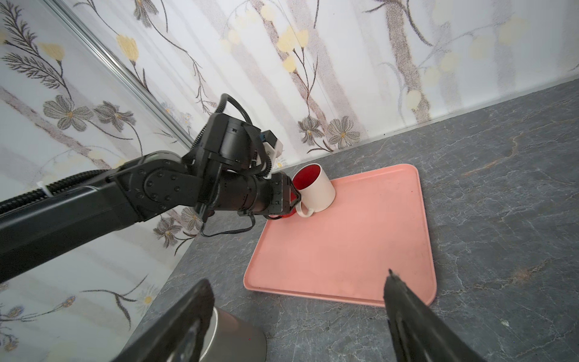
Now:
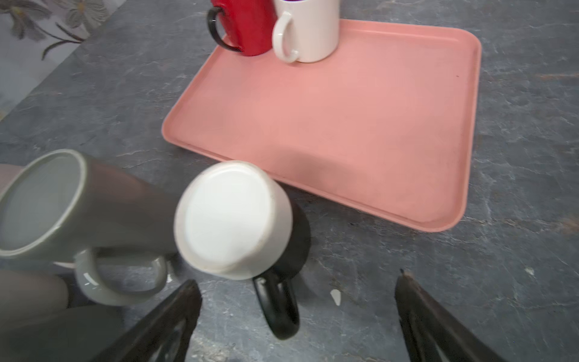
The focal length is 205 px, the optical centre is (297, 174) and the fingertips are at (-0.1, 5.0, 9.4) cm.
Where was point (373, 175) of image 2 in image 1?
[375, 276]
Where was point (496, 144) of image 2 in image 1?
[450, 229]
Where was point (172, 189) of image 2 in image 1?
[253, 322]
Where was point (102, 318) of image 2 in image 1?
out of view
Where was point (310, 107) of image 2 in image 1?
[327, 240]
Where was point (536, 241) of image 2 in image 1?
[501, 296]
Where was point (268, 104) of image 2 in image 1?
[302, 246]
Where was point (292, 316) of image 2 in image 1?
out of view
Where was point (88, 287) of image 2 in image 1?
out of view
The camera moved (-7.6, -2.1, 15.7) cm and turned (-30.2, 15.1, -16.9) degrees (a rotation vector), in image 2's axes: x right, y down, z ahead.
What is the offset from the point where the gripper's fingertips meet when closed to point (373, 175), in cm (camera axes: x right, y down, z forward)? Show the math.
Same point in image 1: (375, 276)
Lens distortion: small
With the camera's turn undone = (375, 276) rotated by (30.2, -15.1, 16.9) degrees = (299, 167)
Parallax in x = 299 - 373 = -74 px
Pixels from centre = 299 - 297 = 2 px
Depth = (focal length · move right - pixels from centre · move ahead) / parallax = (205 · (-7.6) - 2 · 15.7) / (-74) = (-1558 - 31.4) / (-74) = -1589.4 / (-74) = 21.5 cm
Right of the camera = (x - centre x) · depth / focal length = (373 - 297) · 21.5 / 205 = 8.0 cm
Down from the camera = (y - centre y) · depth / focal length = (175 - 174) · 21.5 / 205 = 0.1 cm
From the fingertips = (right, down, depth) - fingertips = (8.0, 0.1, 21.5) - (-0.1, 5.0, 9.4) = (8.1, -4.9, 12.1) cm
Between the fingers? no
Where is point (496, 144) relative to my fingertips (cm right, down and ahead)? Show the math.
Same point in image 1: (450, 229)
Lens distortion: small
With the camera's turn undone = (450, 229) rotated by (30.2, -15.1, 16.9) degrees = (371, 148)
Parallax in x = 371 - 496 = -125 px
Pixels from centre = 371 - 297 = 74 px
Depth = (focal length · move right - pixels from centre · move ahead) / parallax = (205 · (-7.6) - 74 · 15.7) / (-125) = (-1558 - 1161.8) / (-125) = -2719.8 / (-125) = 21.8 cm
Right of the camera ≈ 21.2 cm
Down from the camera ≈ -3.0 cm
From the fingertips = (right, down, depth) - fingertips = (21.2, -3.0, 21.8) - (-0.1, 5.0, 9.4) = (21.3, -8.0, 12.4) cm
Between the fingers? no
